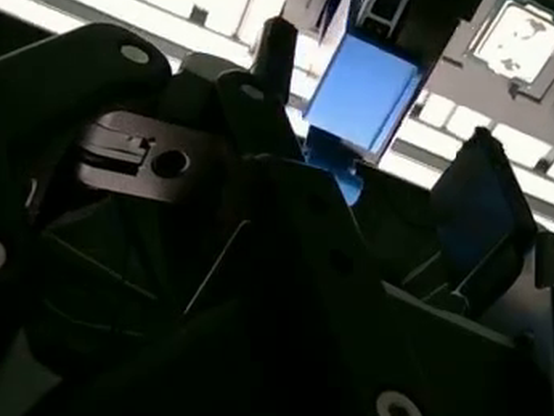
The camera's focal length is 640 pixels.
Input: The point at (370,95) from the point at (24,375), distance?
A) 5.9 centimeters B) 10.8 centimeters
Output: B)
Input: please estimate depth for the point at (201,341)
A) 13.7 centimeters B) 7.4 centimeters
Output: B)
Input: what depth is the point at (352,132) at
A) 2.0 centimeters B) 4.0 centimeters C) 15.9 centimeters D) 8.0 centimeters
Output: C)
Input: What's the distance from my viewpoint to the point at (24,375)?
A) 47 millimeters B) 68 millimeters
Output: B)
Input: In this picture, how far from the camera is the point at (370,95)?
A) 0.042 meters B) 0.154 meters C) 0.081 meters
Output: B)
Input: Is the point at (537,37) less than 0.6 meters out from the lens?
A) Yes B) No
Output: A)
